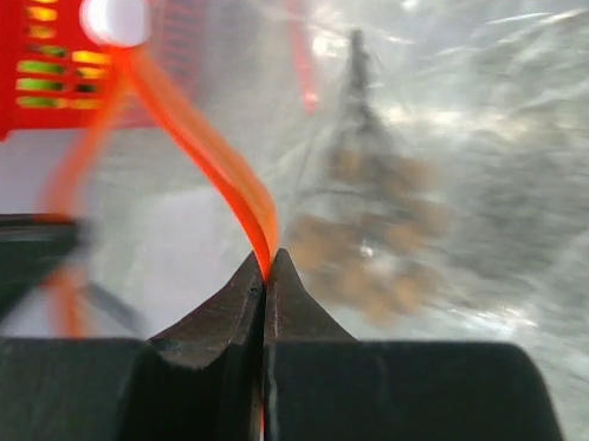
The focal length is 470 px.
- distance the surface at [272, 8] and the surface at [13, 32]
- 24.1 centimeters
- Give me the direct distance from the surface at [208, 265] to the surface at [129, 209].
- 19.1 centimeters
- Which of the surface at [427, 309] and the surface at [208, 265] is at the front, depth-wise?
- the surface at [427, 309]
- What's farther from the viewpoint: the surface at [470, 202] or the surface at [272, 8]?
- the surface at [272, 8]
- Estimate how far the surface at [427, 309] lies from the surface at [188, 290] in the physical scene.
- 32.2 centimeters
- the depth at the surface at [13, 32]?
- 37.2 centimeters
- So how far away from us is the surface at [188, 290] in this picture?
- 59.8 centimeters
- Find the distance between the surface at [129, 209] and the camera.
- 67.9 centimeters
